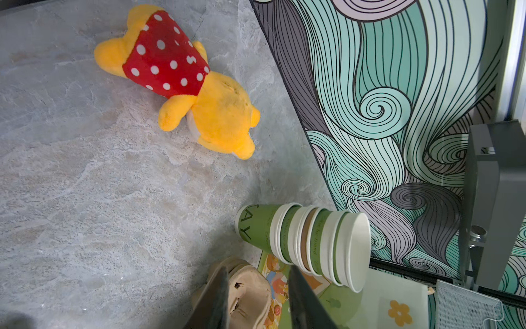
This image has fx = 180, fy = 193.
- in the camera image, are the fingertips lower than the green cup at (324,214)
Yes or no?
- Yes.
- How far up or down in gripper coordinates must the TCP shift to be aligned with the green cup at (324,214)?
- Move the gripper 7.6 centimeters down.
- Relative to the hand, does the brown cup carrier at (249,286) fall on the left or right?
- Left, I think.
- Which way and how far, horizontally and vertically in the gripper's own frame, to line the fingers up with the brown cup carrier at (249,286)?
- Shift 1.3 centimeters left and 19.3 centimeters down.
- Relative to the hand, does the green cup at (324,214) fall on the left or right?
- Right, I think.
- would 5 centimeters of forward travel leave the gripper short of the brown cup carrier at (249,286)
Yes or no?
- yes
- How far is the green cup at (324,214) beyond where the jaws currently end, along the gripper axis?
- Approximately 13.7 centimeters.
